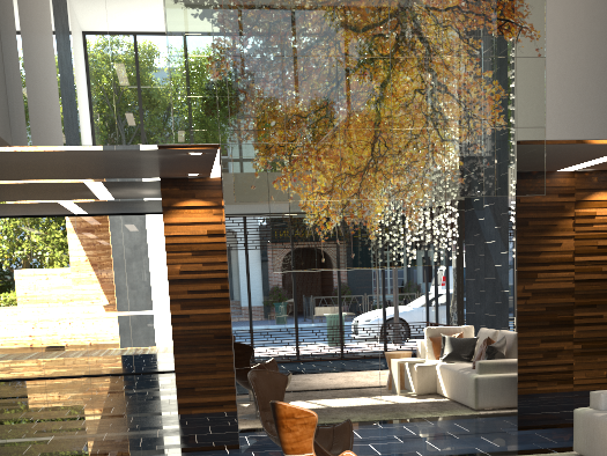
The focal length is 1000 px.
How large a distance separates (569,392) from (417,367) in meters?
3.94

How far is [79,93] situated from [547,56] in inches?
170

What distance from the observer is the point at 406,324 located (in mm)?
9744

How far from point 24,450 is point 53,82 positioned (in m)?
3.48

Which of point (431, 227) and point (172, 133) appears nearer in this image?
point (431, 227)

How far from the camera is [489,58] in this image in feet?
29.6

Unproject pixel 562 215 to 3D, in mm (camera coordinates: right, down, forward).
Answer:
(3301, -166, 13025)

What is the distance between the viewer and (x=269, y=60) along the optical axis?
8.78 meters

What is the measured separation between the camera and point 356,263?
28.8 ft

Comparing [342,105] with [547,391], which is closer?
[342,105]

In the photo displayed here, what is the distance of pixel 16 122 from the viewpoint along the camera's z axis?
9.42m

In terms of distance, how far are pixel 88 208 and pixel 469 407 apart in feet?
29.7

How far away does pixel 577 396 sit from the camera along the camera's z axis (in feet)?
40.7

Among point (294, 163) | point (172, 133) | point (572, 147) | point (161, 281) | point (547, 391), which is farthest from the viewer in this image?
point (161, 281)

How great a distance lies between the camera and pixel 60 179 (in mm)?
12348

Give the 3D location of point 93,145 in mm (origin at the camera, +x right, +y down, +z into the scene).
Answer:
(-1851, -680, 9485)

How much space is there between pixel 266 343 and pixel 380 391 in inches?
47.7

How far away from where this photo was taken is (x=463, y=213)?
32.4 feet

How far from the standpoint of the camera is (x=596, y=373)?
12985 millimetres

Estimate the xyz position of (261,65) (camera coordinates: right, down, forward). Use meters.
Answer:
(-0.32, -1.26, 8.77)

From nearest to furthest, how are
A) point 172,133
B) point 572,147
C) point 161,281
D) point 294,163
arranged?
1. point 294,163
2. point 172,133
3. point 572,147
4. point 161,281

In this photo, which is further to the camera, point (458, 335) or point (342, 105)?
point (458, 335)

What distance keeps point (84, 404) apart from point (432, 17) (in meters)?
7.56
